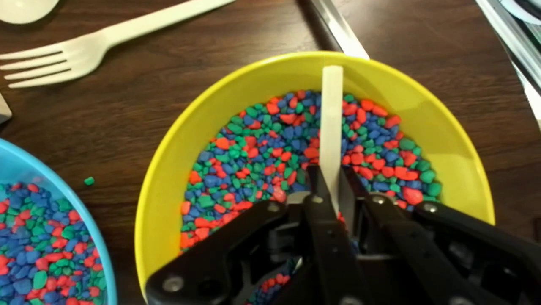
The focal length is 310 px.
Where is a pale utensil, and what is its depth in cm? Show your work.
Pixel: (331, 118)
Endpoints: (319, 139), (341, 140)
Span in pixels = sqrt((341 - 319)^2 + (140 - 139)^2) = 22 px
Actual span: about 1.1 cm
Depth = focal length * actual span / span in pixels = 310 * 1.1 / 22 = 15.5 cm
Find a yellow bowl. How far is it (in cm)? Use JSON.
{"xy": [457, 169], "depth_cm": 16.4}
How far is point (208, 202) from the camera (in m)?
0.17
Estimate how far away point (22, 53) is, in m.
0.19
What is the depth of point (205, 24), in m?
0.21
